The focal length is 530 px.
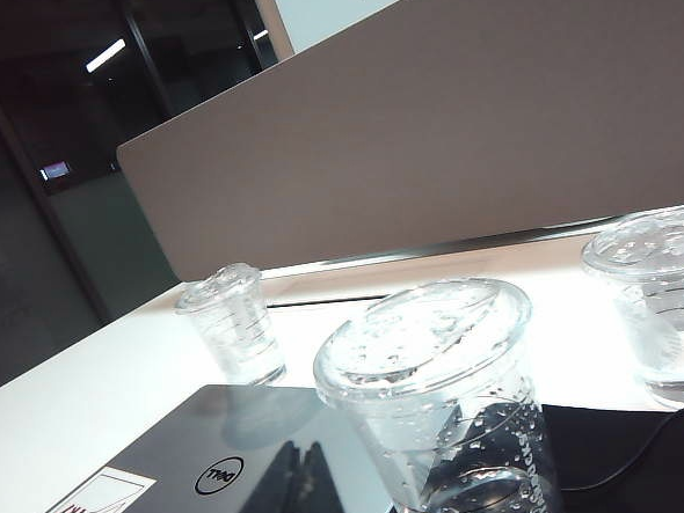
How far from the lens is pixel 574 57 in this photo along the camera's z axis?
55.9 cm

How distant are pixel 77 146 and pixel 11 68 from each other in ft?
1.78

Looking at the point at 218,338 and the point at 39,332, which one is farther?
the point at 39,332

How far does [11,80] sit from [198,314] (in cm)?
334.0

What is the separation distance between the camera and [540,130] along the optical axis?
0.61 m

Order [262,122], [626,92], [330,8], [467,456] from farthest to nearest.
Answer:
[330,8], [262,122], [626,92], [467,456]

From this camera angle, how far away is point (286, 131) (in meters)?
0.82

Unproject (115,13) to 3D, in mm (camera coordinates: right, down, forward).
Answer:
(-1528, -1643, 3624)

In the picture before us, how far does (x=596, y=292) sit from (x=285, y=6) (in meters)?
1.88

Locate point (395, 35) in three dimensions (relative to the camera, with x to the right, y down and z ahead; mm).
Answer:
(67, -274, 656)

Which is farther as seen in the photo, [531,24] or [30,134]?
[30,134]

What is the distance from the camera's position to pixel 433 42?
0.63 meters

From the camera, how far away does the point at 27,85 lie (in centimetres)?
321.0

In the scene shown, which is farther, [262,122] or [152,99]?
[152,99]

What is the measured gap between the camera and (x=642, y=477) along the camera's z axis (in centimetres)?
28.6

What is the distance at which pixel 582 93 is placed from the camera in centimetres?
57.2

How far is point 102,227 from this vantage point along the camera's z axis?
3.48m

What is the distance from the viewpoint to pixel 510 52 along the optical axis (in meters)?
0.59

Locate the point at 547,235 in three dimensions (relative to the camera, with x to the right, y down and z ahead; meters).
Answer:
(0.277, -0.028, 0.705)

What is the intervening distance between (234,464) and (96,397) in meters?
0.42

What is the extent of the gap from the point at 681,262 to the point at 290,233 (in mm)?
701

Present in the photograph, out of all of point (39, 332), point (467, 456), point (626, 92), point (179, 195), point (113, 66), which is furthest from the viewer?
point (113, 66)

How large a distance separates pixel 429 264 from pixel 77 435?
51.0 centimetres
